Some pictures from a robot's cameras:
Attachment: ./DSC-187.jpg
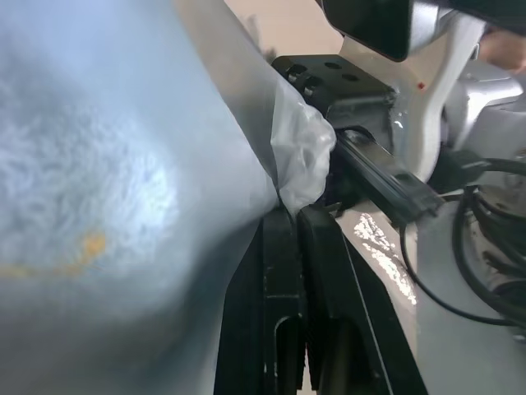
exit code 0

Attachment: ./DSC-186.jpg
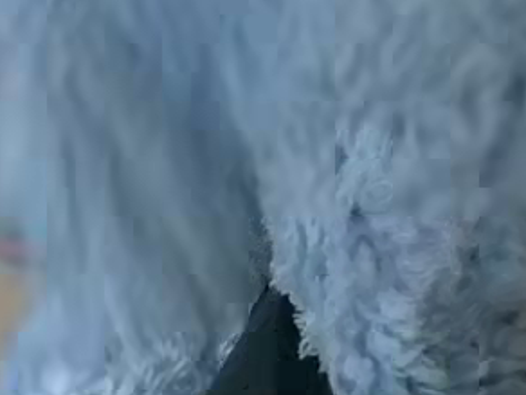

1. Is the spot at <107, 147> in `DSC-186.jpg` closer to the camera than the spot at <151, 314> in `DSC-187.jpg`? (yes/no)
No.
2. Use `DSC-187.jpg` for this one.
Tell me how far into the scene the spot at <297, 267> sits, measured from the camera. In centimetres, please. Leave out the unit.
6.6
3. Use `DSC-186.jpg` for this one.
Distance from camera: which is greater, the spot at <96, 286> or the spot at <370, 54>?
spot at <96, 286>
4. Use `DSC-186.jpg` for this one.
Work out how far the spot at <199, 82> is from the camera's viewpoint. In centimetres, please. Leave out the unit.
8.2
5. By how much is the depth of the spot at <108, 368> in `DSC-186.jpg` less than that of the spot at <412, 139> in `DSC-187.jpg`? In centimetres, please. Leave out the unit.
3.1
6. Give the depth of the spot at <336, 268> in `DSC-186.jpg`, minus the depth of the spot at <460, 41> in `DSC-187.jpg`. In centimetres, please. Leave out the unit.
-3.2
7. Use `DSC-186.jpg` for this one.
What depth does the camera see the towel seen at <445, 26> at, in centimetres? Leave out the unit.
5.8
